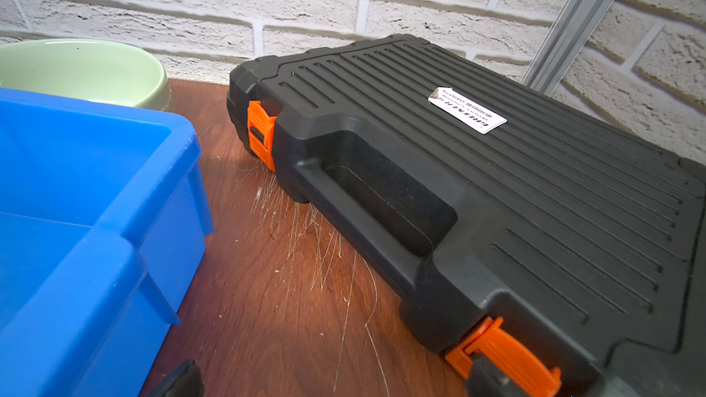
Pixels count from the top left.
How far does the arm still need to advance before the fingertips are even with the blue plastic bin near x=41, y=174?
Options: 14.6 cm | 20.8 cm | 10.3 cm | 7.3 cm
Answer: 10.3 cm
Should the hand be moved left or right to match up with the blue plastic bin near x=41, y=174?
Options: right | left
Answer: left
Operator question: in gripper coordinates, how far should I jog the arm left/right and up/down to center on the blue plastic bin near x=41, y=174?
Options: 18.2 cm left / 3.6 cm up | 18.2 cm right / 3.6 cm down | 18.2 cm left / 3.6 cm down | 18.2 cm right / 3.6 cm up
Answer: 18.2 cm left / 3.6 cm up
